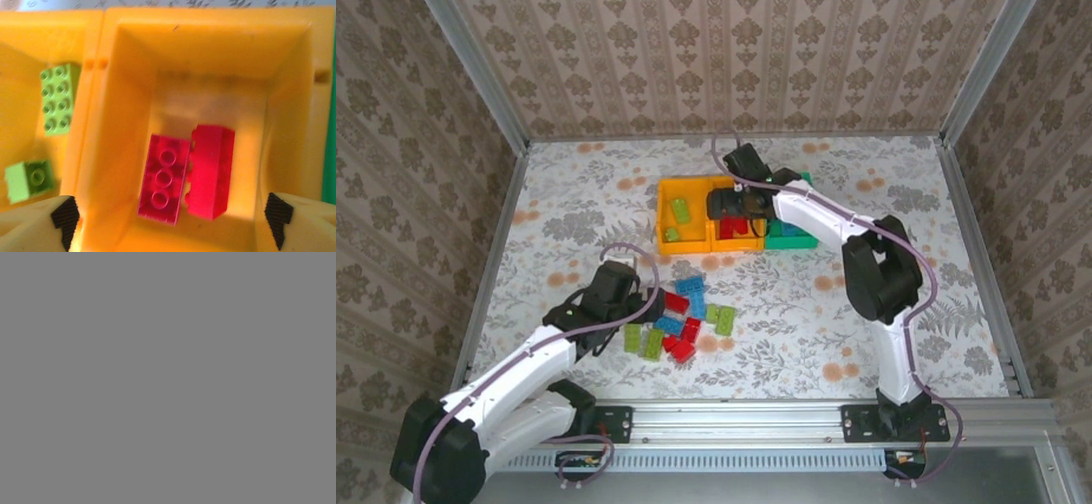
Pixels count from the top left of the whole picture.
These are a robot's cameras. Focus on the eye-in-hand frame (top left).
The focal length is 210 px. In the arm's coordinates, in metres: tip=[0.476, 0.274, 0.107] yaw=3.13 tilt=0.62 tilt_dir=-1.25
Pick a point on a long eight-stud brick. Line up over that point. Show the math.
Long eight-stud brick: pixel (58, 96)
Spot straight below the gripper: (188, 185)
Error right in the image ~ -0.117 m
Error up in the image ~ 0.076 m
Image right, in the arm's axes = (cos(yaw), sin(yaw)) = (cos(3.13), sin(3.13)) = (-1.000, 0.012)
Image up, in the arm's axes = (-sin(yaw), cos(yaw)) = (-0.012, -1.000)
Move = error right * image right + error up * image up = -0.117 * (-1.000, 0.012) + 0.076 * (-0.012, -1.000) = (0.116, -0.077) m
Target = tip + move = (0.476, 0.274) + (0.116, -0.077) = (0.592, 0.197) m
Length of the move = sqrt(0.116**2 + (-0.077)**2) = 0.139 m
Lined up to begin with (within 0.02 m)? 0.139 >= 0.02, so no
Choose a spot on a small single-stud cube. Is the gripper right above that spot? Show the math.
Small single-stud cube: pixel (28, 181)
Spot straight below the gripper: (188, 185)
Error right in the image ~ -0.139 m
Error up in the image ~ 0.000 m
Image right, in the arm's axes = (cos(yaw), sin(yaw)) = (cos(3.13), sin(3.13)) = (-1.000, 0.012)
Image up, in the arm's axes = (-sin(yaw), cos(yaw)) = (-0.012, -1.000)
Move = error right * image right + error up * image up = -0.139 * (-1.000, 0.012) + 0.000 * (-0.012, -1.000) = (0.139, -0.002) m
Target = tip + move = (0.476, 0.274) + (0.139, -0.002) = (0.615, 0.272) m
Length of the move = sqrt(0.139**2 + (-0.002)**2) = 0.139 m
Lined up (within 0.02 m)? 0.139 >= 0.02, so no
